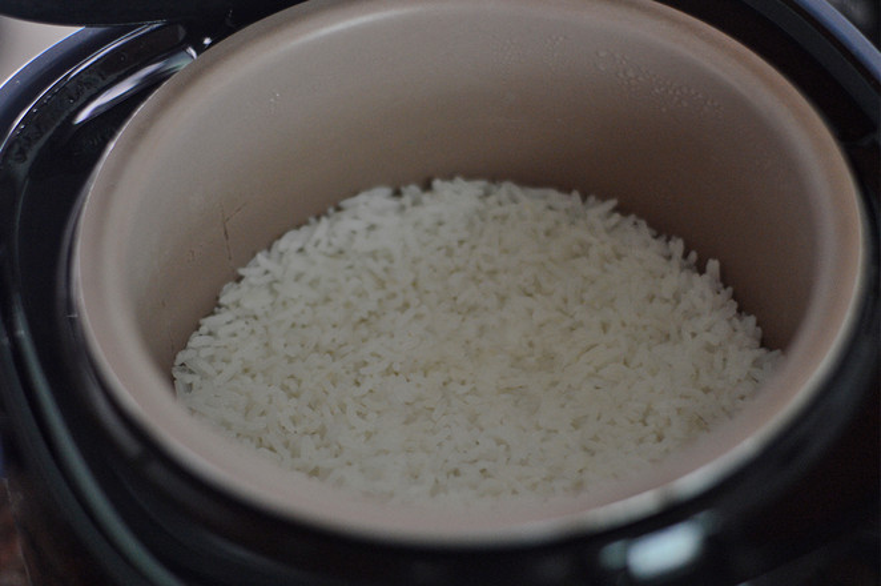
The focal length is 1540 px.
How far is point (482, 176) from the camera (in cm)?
50.2
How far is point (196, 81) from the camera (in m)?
0.429
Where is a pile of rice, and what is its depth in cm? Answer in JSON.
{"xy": [471, 345], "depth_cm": 45.4}
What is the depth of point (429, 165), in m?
0.495
